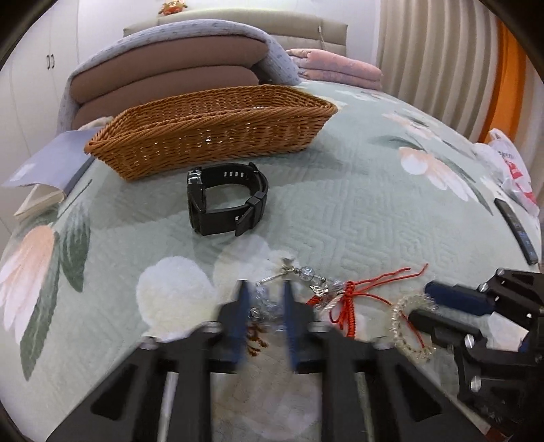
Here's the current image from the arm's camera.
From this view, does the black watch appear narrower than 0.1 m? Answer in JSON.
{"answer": true}

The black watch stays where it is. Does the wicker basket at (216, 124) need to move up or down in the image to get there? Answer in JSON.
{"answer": "down"}

